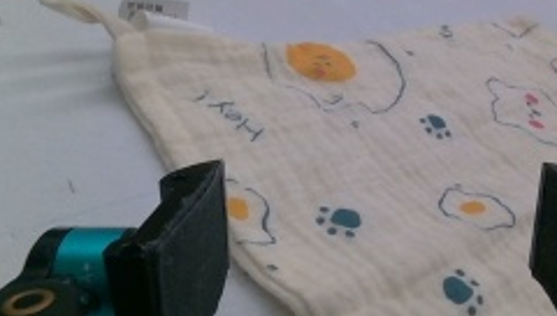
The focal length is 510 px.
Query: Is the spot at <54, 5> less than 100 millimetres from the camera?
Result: No
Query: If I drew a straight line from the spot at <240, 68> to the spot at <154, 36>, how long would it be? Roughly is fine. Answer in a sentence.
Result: I'd say 40 millimetres.
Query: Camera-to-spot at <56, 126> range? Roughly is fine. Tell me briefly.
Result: Estimated at 192 millimetres.
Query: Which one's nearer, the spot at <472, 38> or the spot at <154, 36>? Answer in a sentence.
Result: The spot at <154, 36> is nearer the lens.
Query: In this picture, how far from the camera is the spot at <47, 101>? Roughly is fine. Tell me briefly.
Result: Roughly 200 millimetres.
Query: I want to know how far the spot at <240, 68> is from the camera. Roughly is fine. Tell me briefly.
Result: 242 millimetres or so.
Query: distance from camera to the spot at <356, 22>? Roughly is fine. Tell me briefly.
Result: 302 millimetres or so.
